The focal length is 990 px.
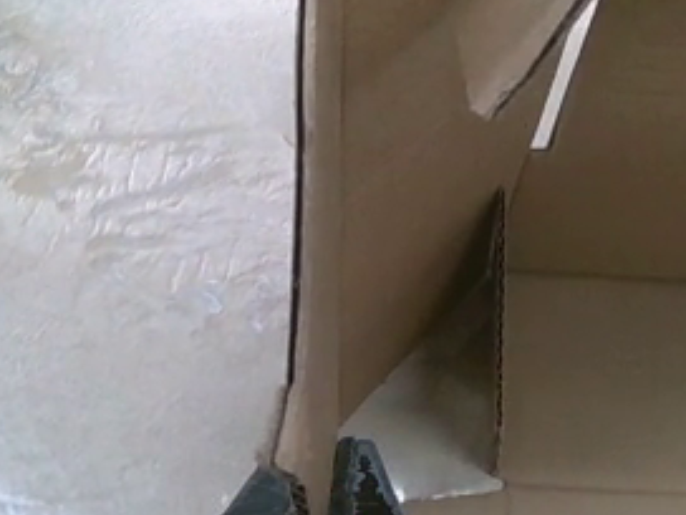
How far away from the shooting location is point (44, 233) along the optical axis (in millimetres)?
262

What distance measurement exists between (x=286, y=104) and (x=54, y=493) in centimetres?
12.3

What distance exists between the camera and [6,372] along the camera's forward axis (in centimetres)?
24.7

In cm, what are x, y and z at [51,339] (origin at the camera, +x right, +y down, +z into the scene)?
(-7.4, 2.1, 25.2)

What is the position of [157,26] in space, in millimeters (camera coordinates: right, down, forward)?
(-53, -66, 289)

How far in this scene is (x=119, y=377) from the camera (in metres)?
0.250

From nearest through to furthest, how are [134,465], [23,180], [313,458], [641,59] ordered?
1. [313,458]
2. [641,59]
3. [134,465]
4. [23,180]

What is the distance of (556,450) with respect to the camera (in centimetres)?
25.2

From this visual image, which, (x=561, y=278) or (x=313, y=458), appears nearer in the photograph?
(x=313, y=458)

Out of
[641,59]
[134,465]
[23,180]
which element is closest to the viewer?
[641,59]

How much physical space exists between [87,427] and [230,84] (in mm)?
105

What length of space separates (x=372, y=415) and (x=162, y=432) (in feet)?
0.173

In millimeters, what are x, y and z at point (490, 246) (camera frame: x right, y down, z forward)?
(39, -3, 258)

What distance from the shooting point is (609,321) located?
0.874 feet

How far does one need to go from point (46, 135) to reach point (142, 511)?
0.106 meters

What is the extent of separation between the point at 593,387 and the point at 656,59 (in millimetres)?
101

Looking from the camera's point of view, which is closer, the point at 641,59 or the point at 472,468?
the point at 641,59

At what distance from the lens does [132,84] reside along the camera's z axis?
281 mm

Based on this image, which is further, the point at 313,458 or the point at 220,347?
the point at 220,347

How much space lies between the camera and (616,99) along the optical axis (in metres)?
0.203

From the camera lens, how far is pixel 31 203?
0.265 metres

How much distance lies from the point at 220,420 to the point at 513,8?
0.492ft

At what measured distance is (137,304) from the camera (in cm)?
25.7
